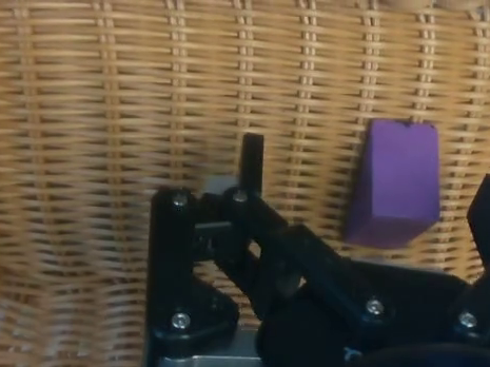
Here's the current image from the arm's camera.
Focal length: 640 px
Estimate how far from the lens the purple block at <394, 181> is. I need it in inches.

10.6 inches

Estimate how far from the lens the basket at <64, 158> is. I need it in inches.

10.6 inches

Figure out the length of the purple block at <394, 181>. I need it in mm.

58 millimeters

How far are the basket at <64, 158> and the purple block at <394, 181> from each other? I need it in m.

0.138 meters

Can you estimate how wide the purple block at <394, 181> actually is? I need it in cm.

3.7 centimeters

